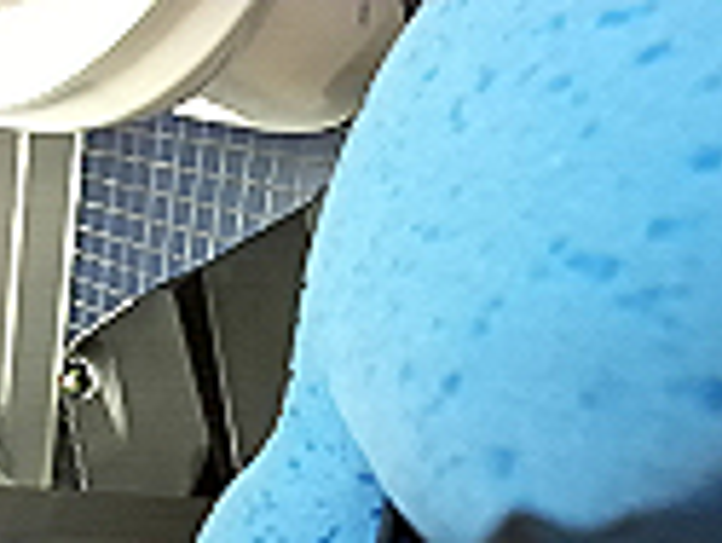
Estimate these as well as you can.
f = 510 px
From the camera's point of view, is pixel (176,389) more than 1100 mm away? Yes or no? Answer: no
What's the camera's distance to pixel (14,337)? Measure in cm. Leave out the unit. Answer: 100.1
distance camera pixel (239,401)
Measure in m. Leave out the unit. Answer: 0.547
